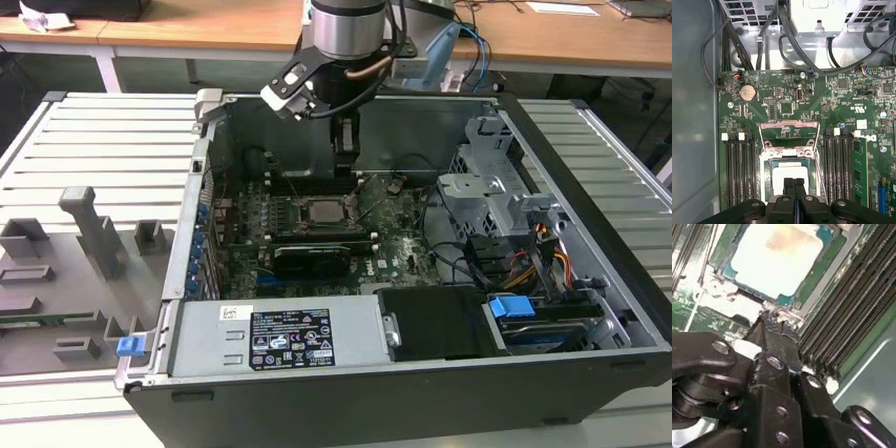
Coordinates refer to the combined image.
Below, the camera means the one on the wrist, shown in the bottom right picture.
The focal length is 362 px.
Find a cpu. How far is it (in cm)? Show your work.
Pixel: (776, 251)
Opposite edges: (743, 233), (809, 272)
Size in pixels = sqrt((809 - 743)^2 + (272 - 233)^2) = 77 px
Real size: about 4.4 cm
Distance = focal length * real size / size in pixels = 362 * 4.4 / 77 = 20.7 cm
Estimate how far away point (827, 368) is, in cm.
24.9
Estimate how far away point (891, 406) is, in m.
0.207
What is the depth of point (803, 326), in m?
0.239
